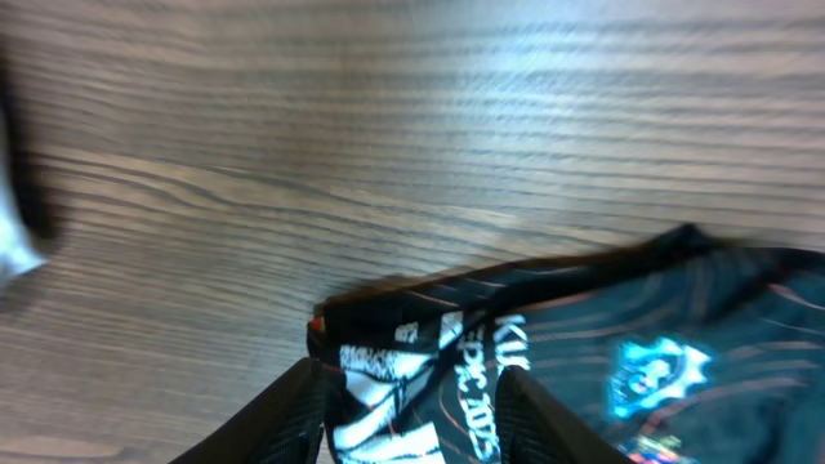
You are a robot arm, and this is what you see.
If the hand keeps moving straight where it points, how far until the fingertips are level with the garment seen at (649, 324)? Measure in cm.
8.0 cm
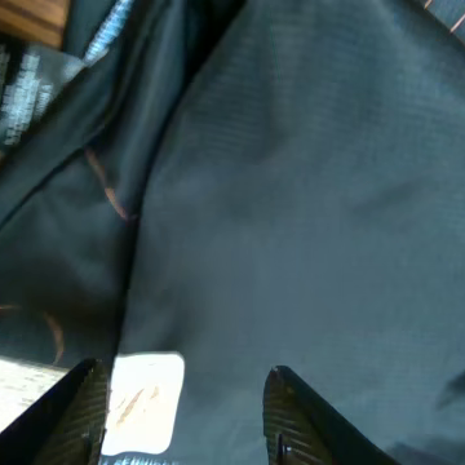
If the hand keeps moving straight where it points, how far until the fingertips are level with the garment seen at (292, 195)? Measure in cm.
5.0 cm
